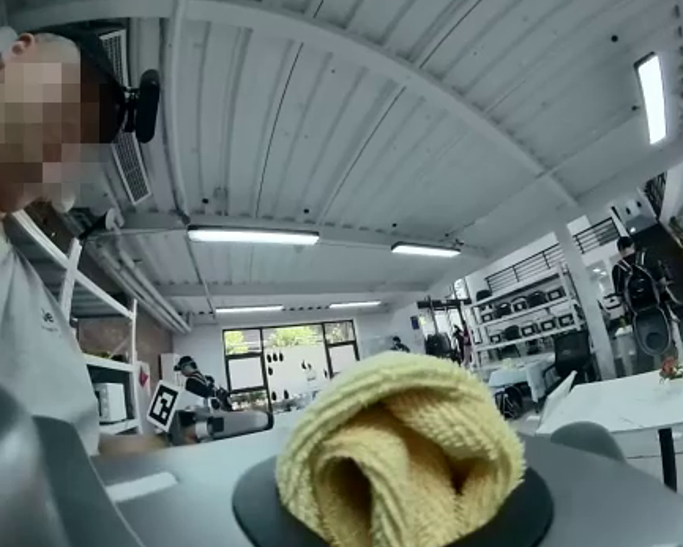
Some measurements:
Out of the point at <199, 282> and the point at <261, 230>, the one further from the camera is the point at <199, 282>.
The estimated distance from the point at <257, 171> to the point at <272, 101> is 0.67 metres.
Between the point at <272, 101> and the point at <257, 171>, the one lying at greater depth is the point at <257, 171>.
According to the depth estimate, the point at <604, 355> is 1.98 metres from the camera.
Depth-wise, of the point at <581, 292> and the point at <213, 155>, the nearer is the point at <213, 155>.
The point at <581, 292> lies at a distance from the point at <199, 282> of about 6.18 metres.
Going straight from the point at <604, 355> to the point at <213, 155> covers 5.24 metres.
